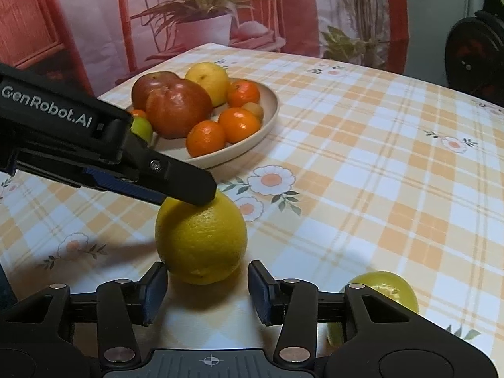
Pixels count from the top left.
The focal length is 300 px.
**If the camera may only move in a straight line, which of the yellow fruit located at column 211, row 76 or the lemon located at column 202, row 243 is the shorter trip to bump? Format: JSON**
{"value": "the lemon"}

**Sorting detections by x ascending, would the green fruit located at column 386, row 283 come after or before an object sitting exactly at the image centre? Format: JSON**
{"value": "after"}

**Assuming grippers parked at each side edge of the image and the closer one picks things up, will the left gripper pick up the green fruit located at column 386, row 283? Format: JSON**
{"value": "no"}

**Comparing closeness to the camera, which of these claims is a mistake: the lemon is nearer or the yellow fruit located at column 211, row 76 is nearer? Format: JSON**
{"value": "the yellow fruit is nearer"}

